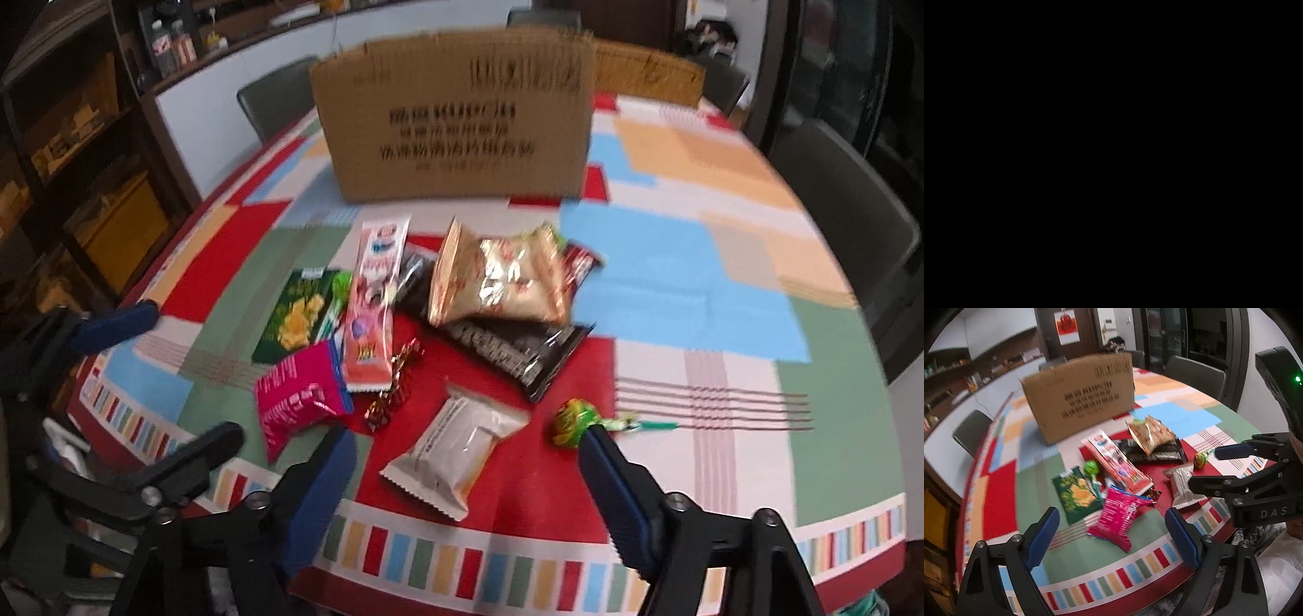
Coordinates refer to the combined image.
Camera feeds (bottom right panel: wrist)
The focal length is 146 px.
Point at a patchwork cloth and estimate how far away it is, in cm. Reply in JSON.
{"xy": [999, 487], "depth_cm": 24.1}
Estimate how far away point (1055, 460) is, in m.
0.27
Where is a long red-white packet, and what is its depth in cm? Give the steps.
Pixel: (1116, 464)
Edge pixels: (1109, 473), (1125, 456)
Size in pixels = √((1125 - 1109)² + (473 - 456)²) = 23 px
Actual size ≈ 3.3 cm
Distance from the camera = focal length × actual size / size in pixels = 146 × 3.3 / 23 = 20.9 cm
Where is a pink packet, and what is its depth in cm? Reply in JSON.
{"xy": [1119, 519], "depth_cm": 15.1}
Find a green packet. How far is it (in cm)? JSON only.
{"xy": [1075, 495], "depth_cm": 20.1}
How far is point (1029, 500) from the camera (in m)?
0.21
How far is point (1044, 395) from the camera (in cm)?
21.9
